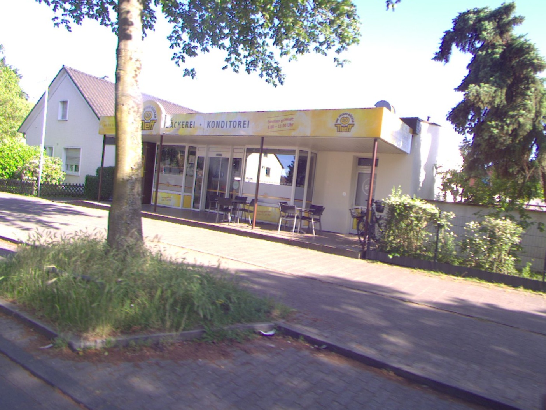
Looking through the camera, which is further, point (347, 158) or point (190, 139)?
point (190, 139)

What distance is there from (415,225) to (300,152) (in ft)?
17.6

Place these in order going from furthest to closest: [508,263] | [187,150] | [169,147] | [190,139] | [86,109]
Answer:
[86,109] → [169,147] → [187,150] → [190,139] → [508,263]

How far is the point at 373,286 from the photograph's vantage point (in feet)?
21.3

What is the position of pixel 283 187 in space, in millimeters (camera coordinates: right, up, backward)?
(374, 562, -12938)

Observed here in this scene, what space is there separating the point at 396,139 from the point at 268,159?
6.05 meters

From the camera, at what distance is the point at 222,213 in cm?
1510

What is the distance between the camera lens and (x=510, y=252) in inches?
323

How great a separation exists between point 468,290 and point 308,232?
19.0ft

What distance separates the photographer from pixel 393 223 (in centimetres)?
957

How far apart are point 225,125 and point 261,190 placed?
8.42ft

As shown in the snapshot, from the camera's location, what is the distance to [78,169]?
72.0 feet

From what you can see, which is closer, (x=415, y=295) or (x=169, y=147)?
(x=415, y=295)

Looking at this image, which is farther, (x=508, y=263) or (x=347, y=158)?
(x=347, y=158)

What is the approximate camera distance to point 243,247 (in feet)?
30.3

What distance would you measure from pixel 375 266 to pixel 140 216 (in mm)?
5152

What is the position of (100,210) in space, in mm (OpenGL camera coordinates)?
(-6494, -214, -15195)

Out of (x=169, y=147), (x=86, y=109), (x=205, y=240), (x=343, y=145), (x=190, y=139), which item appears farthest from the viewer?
(x=86, y=109)

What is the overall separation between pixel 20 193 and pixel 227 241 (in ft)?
47.3

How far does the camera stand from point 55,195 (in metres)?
19.2

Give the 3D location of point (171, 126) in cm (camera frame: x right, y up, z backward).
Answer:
(-349, 260, -1372)

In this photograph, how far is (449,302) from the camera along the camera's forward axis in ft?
19.1

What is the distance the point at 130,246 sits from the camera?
17.0 feet
